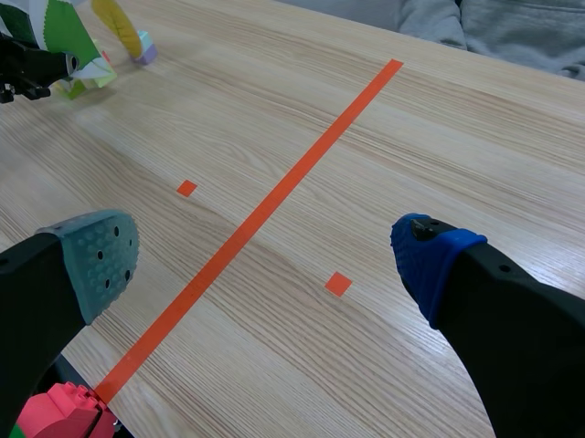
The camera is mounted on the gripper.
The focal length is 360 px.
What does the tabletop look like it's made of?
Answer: Light wood or wood-look laminate
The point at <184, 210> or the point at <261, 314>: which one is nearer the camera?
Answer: The point at <261, 314>
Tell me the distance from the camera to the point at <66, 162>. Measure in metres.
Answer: 0.484 m
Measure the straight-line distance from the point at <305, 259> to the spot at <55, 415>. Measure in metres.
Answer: 0.245 m
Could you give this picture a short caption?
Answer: Robot gripper over a taped tabletop
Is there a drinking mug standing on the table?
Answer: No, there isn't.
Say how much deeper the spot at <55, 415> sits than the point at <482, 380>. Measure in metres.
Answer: 0.197 m
